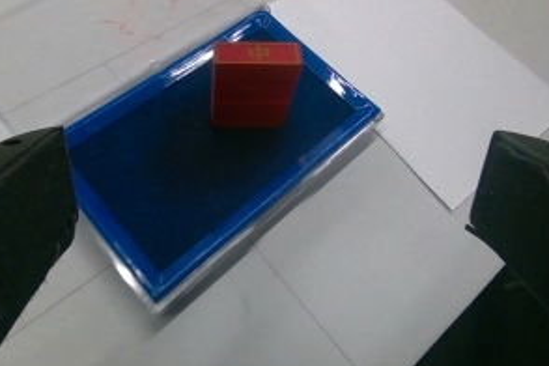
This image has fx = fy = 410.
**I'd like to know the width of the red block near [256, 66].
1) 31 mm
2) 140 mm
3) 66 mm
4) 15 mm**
1)

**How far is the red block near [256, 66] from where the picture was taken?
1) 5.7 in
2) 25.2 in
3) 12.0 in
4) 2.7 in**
1)

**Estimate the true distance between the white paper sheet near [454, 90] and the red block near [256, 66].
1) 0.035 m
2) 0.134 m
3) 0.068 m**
2)

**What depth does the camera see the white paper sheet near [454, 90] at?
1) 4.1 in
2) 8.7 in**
2)

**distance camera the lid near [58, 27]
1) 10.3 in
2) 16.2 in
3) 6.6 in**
3)

